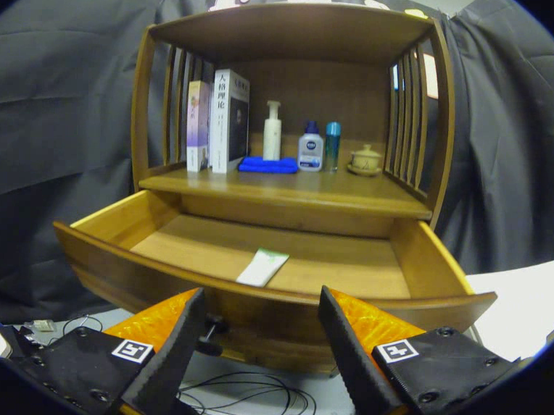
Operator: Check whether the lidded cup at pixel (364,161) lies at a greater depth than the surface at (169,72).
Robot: Yes.
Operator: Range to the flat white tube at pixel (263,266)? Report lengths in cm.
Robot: The flat white tube at pixel (263,266) sits about 36.7 centimetres away.
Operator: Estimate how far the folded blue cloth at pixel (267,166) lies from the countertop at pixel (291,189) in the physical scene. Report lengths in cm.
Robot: That's roughly 15.6 centimetres.
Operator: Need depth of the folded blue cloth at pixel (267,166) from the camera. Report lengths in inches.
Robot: About 21.3 inches from the camera.
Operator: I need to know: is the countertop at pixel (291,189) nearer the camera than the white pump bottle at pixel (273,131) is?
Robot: Yes.
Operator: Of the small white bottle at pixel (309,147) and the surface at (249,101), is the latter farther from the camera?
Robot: Yes.
